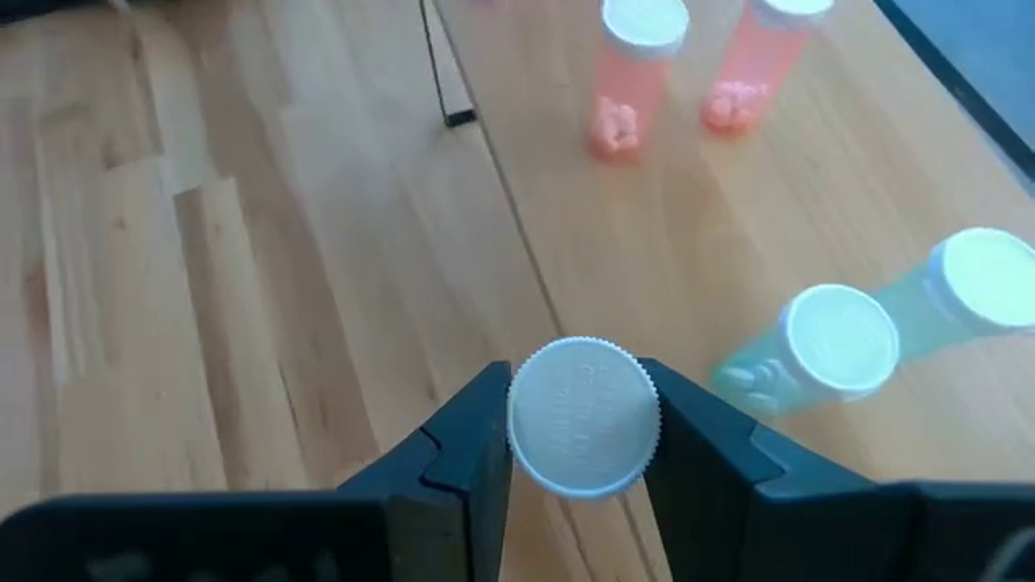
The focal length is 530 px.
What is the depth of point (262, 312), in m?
0.337
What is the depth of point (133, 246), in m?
0.353
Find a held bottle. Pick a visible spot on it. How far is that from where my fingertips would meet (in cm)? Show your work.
Where the fingertips would meet: pixel (578, 381), depth ≈ 10.9 cm
Held bottle: pixel (582, 414), depth ≈ 8.7 cm
Ahead = object depth - fingertip depth = 8.7 - 10.9 = -2.2 cm
Right of the fingertips ≈ -0.1 cm
Down from the fingertips ≈ 0.2 cm
Total distance = √(ahead² + right² + down²) = √((-2.2)² + (-0.1)² + 0.2²) = 2.2 cm
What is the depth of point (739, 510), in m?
0.062
